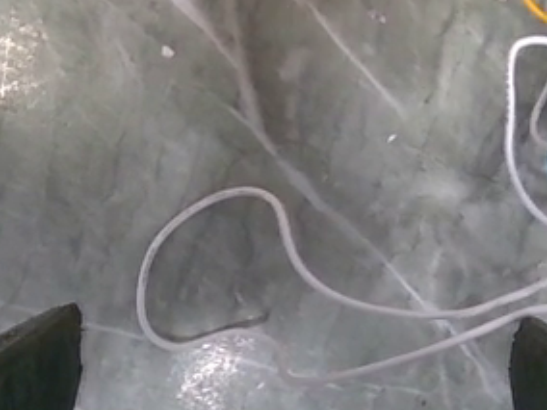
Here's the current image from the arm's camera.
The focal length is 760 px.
**Question:** From where this photo was taken, how far away is point (247,397)? A rough figure will do.
**Answer:** ~193 mm

**Question:** Estimate depth: point (316,128). A rough figure will do.
**Answer:** ~184 mm

**Question:** camera distance: point (6,355) less than point (468,77)?
**Answer:** Yes

**Question:** What distance is point (515,129) from the camera at? A rough figure will do.
**Answer:** ~194 mm

